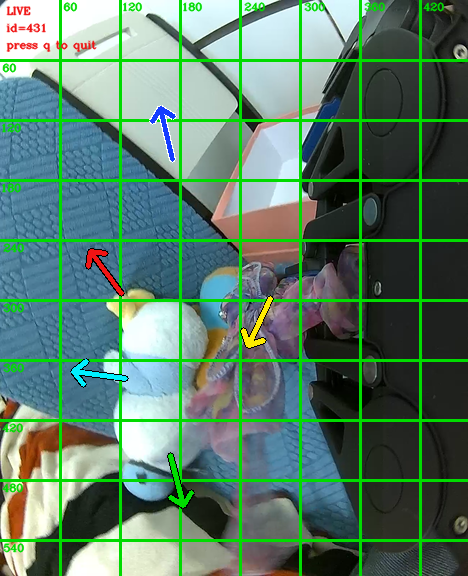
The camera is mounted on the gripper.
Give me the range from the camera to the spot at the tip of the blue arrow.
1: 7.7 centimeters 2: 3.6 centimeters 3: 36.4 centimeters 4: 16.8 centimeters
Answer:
3
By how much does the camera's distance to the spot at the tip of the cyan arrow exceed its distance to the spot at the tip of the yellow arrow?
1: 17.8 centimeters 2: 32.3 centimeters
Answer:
1
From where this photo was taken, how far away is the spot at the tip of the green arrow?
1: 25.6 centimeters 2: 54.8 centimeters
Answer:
1
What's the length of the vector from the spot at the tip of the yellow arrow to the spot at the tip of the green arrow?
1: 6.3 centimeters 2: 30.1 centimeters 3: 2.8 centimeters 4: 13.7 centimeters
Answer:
2
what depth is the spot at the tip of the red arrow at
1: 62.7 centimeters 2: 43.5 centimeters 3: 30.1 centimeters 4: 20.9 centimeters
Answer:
3
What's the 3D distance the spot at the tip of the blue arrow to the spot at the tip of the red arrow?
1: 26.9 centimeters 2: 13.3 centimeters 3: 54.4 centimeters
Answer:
1
